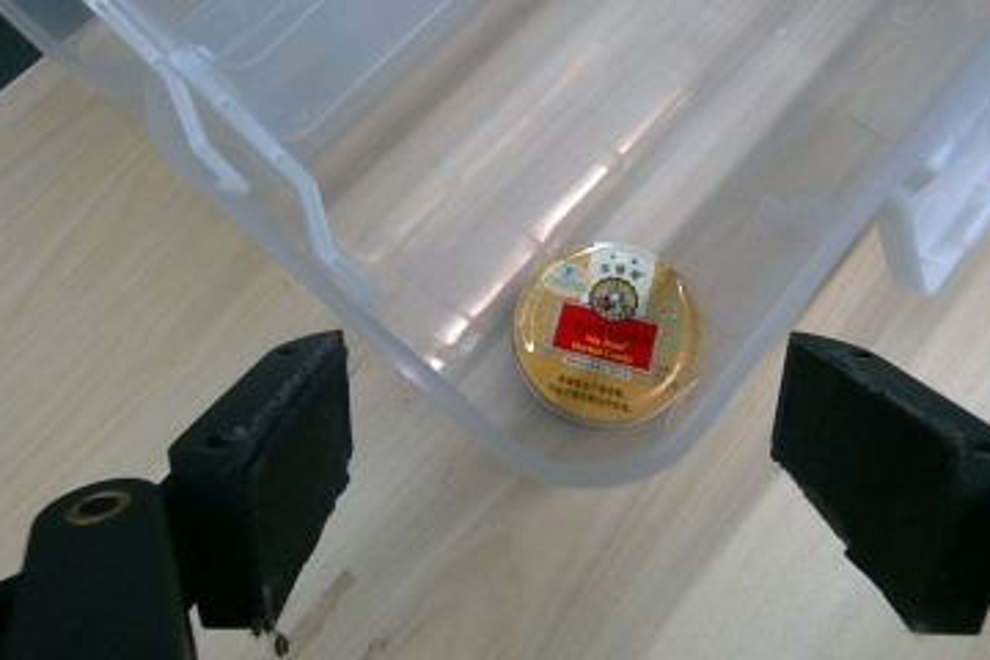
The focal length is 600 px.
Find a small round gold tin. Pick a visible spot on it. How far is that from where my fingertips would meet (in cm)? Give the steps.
Where the fingertips would meet: at (562, 369), depth ≈ 11.4 cm
Small round gold tin: at (606, 331), depth ≈ 22.0 cm
Forward = object depth − fingertip depth = 22.0 − 11.4 = 10.6 cm
Right of the fingertips ≈ 2.5 cm
Down from the fingertips ≈ -0.7 cm
Distance = √(forward² + right² + down²) = √(10.6² + 2.5² + (-0.7)²) = 10.9 cm
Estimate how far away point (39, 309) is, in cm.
27.1
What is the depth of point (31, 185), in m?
0.29
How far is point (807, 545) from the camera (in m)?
0.22
